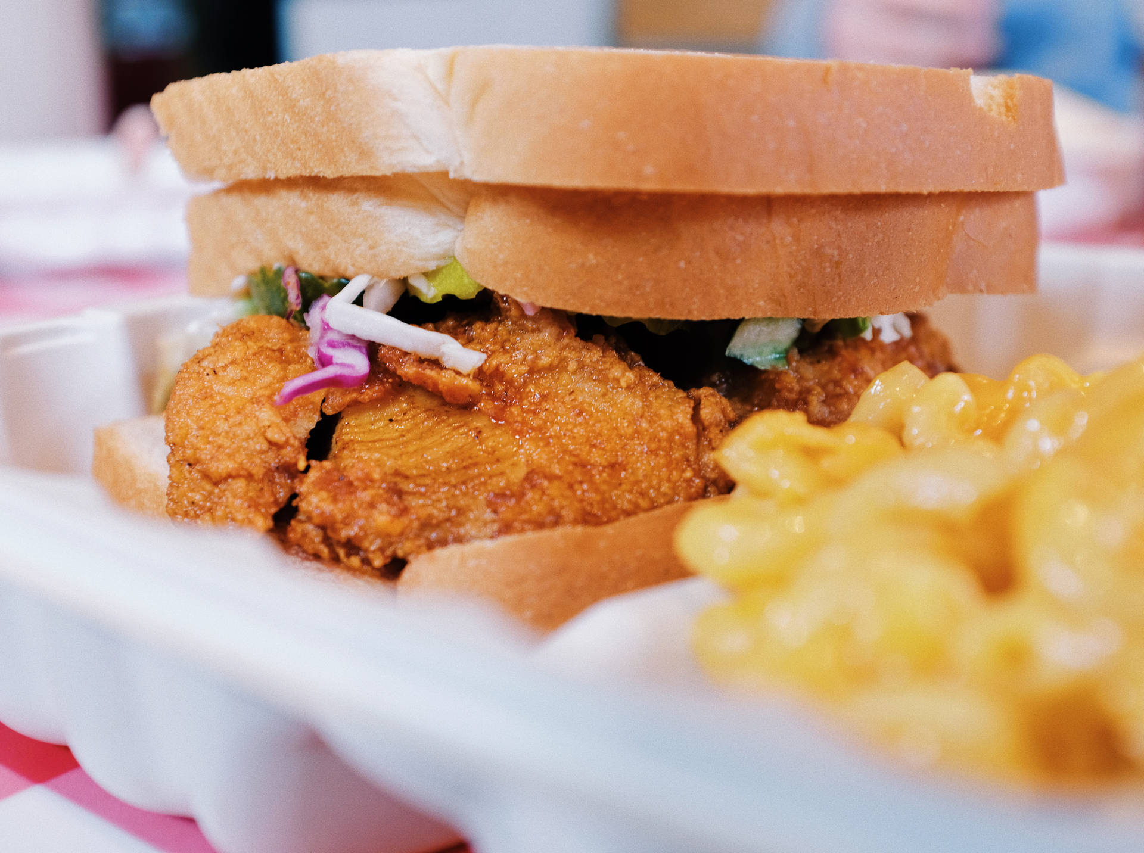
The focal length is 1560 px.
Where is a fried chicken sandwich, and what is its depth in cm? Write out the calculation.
Position in the image: (555, 294)
Edges: (102, 431), (1056, 164)
Apparent size = √((1056 - 102)² + (431 - 164)²) = 991 px
Real size ≈ 14.5 cm
Depth = focal length · real size / apparent size = 1560 · 14.5 / 991 = 22.8 cm
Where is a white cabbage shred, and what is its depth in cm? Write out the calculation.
Position in the image: (395, 327)
Edges: (330, 298), (479, 366)
Apparent size = √((479 - 330)² + (366 - 298)²) = 164 px
Real size ≈ 2.4 cm
Depth = focal length · real size / apparent size = 1560 · 2.4 / 164 = 22.8 cm
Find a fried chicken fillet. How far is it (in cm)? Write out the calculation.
Position in the image: (476, 433)
Edges: (173, 462), (945, 365)
Apparent size = √((945 - 173)² + (462 - 365)²) = 778 px
Real size ≈ 11.4 cm
Depth = focal length · real size / apparent size = 1560 · 11.4 / 778 = 22.9 cm
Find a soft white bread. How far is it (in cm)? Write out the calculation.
Position in the image: (618, 123)
Edges: (158, 115), (1050, 129)
Apparent size = √((1050 - 158)² + (129 - 115)²) = 892 px
Real size ≈ 12.7 cm
Depth = focal length · real size / apparent size = 1560 · 12.7 / 892 = 22.2 cm
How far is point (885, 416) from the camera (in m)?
0.214
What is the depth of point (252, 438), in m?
0.227
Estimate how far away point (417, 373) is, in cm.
23.0
